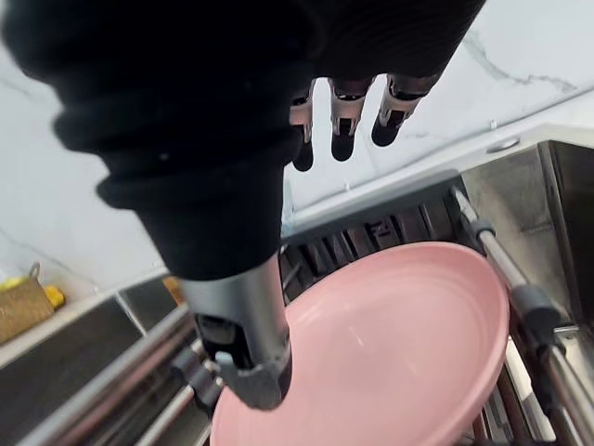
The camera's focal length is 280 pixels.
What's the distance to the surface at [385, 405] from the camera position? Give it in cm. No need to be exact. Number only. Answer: 16
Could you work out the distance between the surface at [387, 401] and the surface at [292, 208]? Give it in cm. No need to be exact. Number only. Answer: 36
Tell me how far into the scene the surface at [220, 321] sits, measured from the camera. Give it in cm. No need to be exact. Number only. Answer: 6
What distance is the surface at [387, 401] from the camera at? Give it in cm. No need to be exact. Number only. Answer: 16
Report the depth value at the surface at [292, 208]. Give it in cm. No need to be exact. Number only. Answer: 49
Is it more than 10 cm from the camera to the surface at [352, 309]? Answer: Yes.
